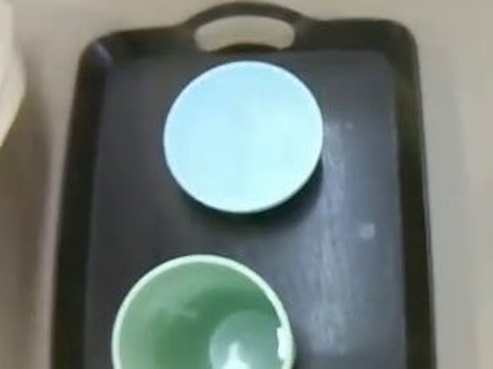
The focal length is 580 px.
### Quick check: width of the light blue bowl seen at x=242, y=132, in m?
My estimate is 0.115 metres.

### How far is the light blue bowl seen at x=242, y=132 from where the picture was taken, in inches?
I'd estimate 16.0 inches.

